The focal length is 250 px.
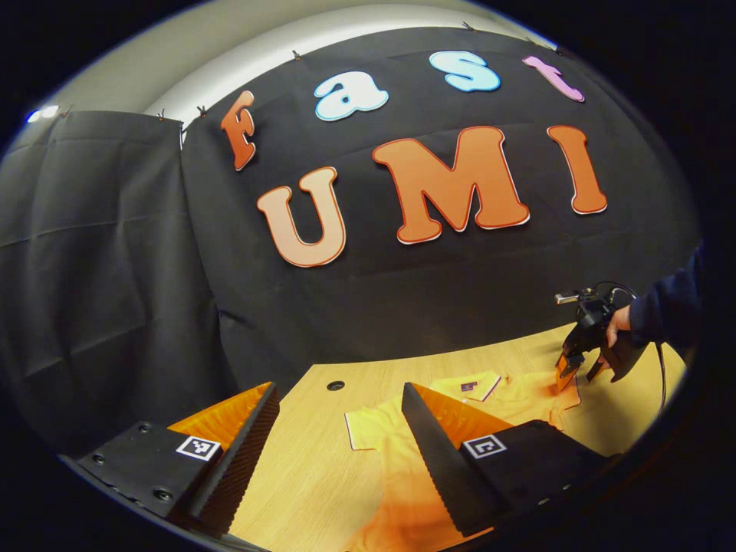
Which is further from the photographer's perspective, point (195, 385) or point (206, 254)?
point (206, 254)

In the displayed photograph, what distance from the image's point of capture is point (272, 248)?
78.6 cm

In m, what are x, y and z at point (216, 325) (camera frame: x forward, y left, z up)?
(0.743, 0.539, -0.203)

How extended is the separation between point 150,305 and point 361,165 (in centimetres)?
81.8

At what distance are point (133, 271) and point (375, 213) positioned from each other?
0.79 meters

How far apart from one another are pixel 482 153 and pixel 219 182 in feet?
2.94

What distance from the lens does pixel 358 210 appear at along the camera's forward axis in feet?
2.25

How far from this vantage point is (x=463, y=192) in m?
0.59

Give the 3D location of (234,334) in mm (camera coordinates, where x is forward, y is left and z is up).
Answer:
(775, 480, -245)

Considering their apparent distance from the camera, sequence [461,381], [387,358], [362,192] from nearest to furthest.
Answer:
1. [461,381]
2. [362,192]
3. [387,358]

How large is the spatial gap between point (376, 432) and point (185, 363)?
2.080 ft

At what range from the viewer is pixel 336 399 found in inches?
23.55

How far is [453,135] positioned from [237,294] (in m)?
0.92

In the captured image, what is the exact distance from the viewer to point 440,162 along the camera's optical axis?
0.58m

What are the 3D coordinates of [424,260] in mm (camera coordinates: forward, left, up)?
(690, -162, 51)

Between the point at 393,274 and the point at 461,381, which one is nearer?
the point at 461,381

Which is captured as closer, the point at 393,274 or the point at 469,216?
the point at 469,216

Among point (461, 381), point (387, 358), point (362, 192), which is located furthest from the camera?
point (387, 358)

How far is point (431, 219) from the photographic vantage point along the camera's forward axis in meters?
0.64

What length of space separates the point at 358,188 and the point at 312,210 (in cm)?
16.2

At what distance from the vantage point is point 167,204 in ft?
2.12

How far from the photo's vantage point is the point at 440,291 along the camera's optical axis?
70.5 cm

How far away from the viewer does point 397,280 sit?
2.372 ft
